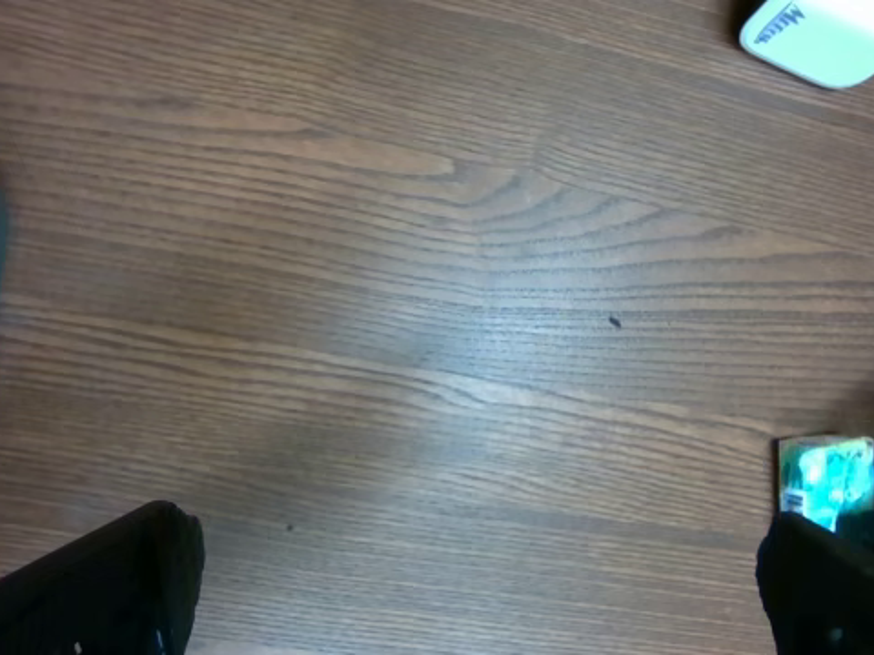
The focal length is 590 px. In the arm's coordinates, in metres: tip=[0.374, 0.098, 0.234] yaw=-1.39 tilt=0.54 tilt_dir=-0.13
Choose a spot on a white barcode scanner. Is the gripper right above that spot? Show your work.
White barcode scanner: at (829, 39)
Going straight down, the gripper lands at: (393, 411)
Offset right in the image ≈ 0.247 m
Offset up in the image ≈ 0.219 m
Image right, in the arm's axes = (cos(yaw), sin(yaw)) = (cos(-1.39), sin(-1.39)) = (0.180, -0.984)
Image up, in the arm's axes = (-sin(yaw), cos(yaw)) = (0.984, 0.180)
Move = offset right · image right + offset up · image up = 0.247 · (0.180, -0.984) + 0.219 · (0.984, 0.180) = (0.260, -0.204) m
Target = tip + move = (0.374, 0.098) + (0.260, -0.204) = (0.634, -0.106) m
Length of the move = √(0.260² + (-0.204)²) = 0.330 m
Lined up (within 0.02 m)? 0.330 ≥ 0.02, so no
